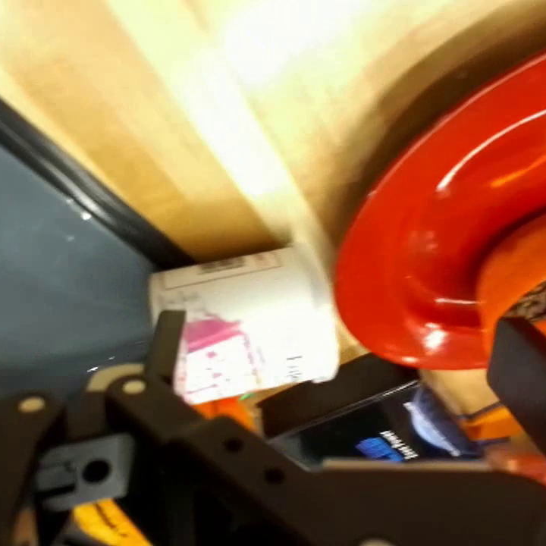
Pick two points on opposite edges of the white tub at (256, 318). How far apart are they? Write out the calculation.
Actual span ≈ 7.3 cm
Edge pixels: (232, 258), (257, 391)
Apparent span = √((257 - 232)² + (391 - 258)²) = 135 px
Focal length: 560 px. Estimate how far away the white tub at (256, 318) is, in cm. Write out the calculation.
Distance from the camera = focal length × actual span / apparent span = 560 × 7.3 / 135 = 30.3 cm
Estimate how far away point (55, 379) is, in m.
0.371
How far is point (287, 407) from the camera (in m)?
0.448
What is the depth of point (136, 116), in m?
0.256
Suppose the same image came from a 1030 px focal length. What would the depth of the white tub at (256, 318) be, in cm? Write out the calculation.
Distance from the camera = focal length × actual span / apparent span = 1030 × 7.3 / 135 = 55.7 cm
